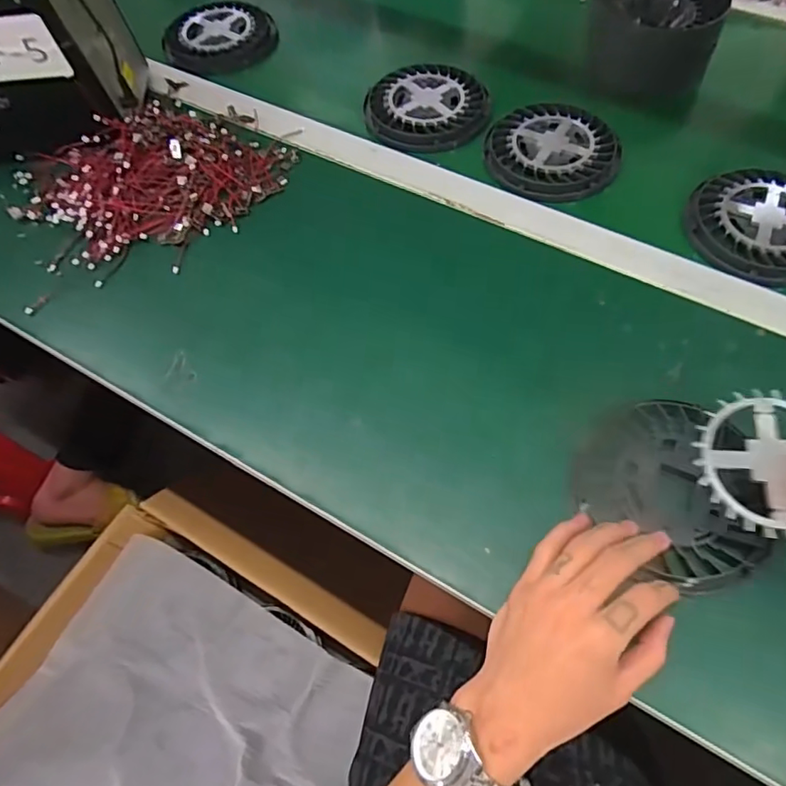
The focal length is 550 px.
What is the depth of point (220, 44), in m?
0.668
